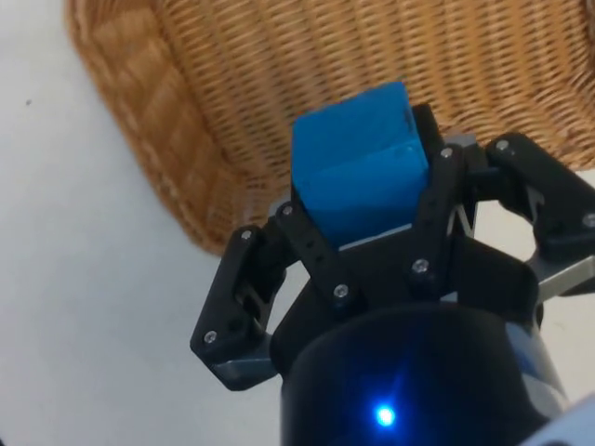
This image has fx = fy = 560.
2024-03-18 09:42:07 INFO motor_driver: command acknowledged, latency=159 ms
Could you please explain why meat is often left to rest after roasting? Resting lets the juices settle back through the meat, so less is lost when it is carved.
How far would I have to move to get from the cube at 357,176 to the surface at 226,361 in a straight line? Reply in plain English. Close to 68 millimeters.
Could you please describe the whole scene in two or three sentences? A black robotic gripper is holding a blue cube at the edge of a brown woven basket. The basket rests on a pale, plain surface. A bright blue light glows on the gripper near the bottom of the photo.
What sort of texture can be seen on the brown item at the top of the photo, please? A woven wicker texture
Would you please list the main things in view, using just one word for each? Gripper, cube, basket
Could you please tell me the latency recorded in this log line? The recorded latency is 159 ms.
